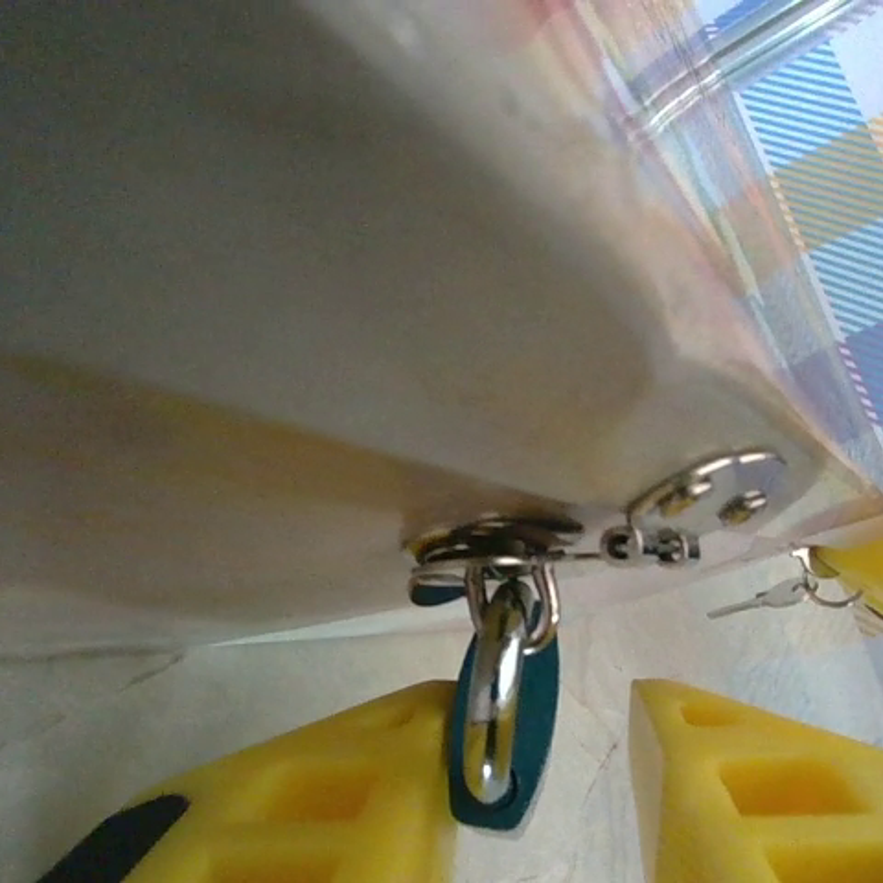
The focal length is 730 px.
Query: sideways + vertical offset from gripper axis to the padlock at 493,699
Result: Left by 0.006 metres, then up by 0.015 metres.
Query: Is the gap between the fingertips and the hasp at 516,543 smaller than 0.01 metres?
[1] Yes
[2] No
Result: [2] No
